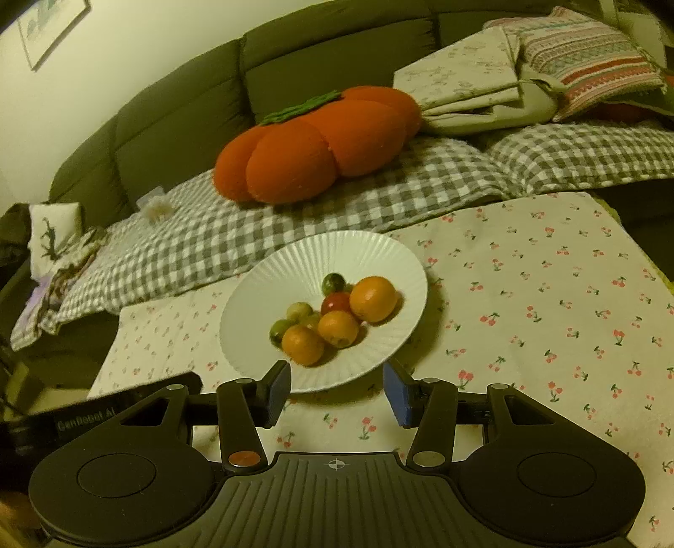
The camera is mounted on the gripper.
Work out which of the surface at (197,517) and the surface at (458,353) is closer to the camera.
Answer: The surface at (197,517) is nearer.
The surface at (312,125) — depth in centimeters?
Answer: Approximately 38.9 centimetres.
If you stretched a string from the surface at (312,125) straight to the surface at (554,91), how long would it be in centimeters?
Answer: Roughly 41.1 centimetres in a straight line.
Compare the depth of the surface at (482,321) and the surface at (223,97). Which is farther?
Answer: The surface at (223,97) is further.
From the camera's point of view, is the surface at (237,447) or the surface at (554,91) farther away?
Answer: The surface at (554,91).
